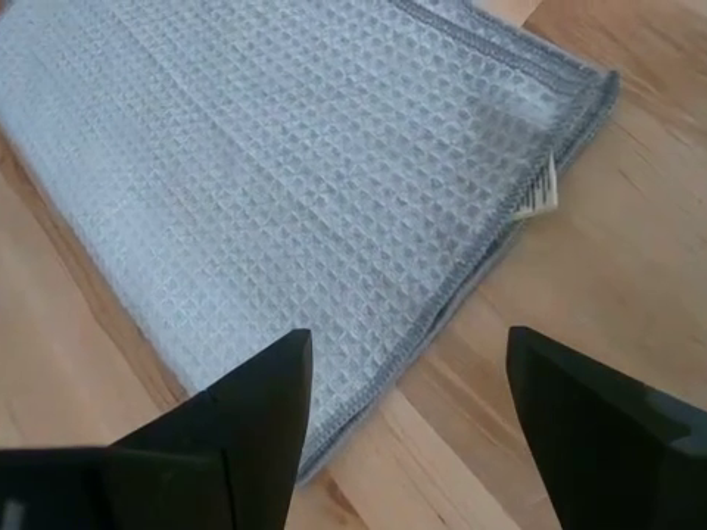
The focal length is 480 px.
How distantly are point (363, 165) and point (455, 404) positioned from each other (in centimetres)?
10.2

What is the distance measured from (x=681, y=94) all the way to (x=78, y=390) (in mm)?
293

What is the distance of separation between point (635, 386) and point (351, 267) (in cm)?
13.3

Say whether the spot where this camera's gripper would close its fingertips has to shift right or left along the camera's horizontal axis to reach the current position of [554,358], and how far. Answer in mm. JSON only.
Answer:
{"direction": "right", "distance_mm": 22}

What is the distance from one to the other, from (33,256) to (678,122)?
32.1cm

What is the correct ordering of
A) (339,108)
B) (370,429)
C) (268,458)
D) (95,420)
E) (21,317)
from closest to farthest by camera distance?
(268,458) → (370,429) → (339,108) → (95,420) → (21,317)

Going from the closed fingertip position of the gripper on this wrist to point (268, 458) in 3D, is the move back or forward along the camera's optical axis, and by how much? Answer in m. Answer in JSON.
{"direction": "back", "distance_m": 0.035}

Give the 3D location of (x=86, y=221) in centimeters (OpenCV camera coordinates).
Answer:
(-14.6, -2.4, 26.5)

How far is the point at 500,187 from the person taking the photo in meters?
0.18

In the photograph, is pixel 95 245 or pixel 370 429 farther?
pixel 95 245

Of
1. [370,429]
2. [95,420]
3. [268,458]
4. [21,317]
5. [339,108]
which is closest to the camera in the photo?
[268,458]

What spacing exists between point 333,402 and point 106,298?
0.14 m

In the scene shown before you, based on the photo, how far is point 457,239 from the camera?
7.08 inches

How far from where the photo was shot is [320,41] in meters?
0.22

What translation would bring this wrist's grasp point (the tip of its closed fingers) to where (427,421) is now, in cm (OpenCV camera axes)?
(1.3, 3.8, 6.5)

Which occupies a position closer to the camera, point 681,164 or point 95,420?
point 681,164

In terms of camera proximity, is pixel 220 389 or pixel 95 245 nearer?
pixel 220 389

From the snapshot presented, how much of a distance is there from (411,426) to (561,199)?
9.9 cm

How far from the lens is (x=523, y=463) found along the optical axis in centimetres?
15.9

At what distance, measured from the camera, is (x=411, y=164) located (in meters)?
0.19

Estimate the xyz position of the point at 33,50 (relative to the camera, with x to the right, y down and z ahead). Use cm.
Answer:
(-20.5, -13.7, 31.1)

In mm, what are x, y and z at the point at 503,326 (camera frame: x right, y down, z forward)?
(53, 22, 168)

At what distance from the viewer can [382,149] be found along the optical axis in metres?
0.20

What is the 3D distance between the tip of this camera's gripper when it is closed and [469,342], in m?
0.07

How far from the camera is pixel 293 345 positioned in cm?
9.5

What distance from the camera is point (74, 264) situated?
264mm

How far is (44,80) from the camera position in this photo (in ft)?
0.99
